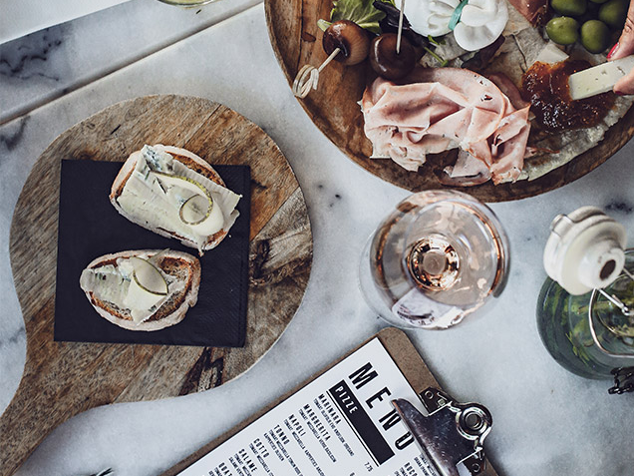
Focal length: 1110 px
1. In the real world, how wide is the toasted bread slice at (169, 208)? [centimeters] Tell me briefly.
That'd be about 6.4 centimetres.
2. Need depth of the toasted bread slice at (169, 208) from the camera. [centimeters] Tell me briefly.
It's roughly 79.0 centimetres from the lens.
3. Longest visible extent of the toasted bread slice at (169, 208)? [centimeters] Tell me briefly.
Around 9.0 centimetres, longest side.
